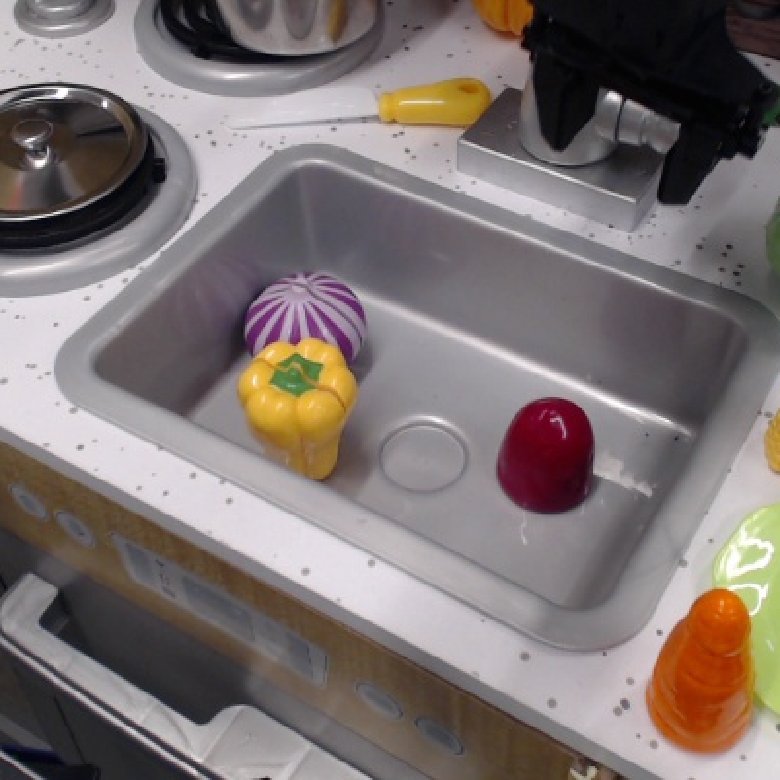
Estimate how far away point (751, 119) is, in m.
0.420
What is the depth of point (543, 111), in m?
0.472
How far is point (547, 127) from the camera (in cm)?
47.9
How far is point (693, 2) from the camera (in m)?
0.397
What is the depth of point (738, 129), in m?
0.429
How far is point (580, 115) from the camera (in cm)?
48.7
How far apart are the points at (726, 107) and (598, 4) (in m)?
0.061
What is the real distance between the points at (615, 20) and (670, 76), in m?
0.028
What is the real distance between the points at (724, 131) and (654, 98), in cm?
3.1
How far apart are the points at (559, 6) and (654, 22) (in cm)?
4.8
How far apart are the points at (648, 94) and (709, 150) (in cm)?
3.2
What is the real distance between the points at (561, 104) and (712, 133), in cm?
6.4
